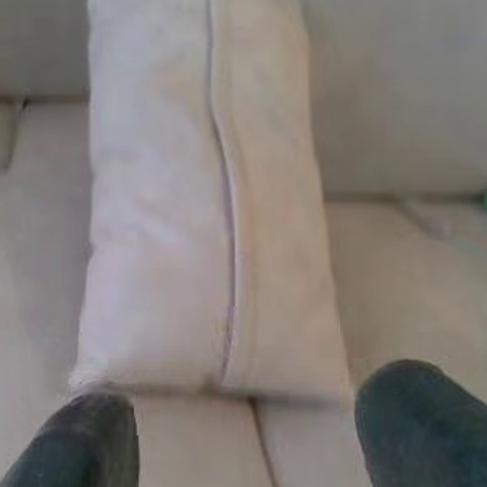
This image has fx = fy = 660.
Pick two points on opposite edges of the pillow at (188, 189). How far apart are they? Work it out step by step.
Actual size ≈ 24.4 cm
Edge pixels: (95, 185), (320, 196)
Size in pixels = √((320 − 95)² + (196 − 185)²) = 225 px
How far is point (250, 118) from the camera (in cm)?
69.3
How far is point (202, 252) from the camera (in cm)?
61.2
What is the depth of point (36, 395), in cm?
63.9
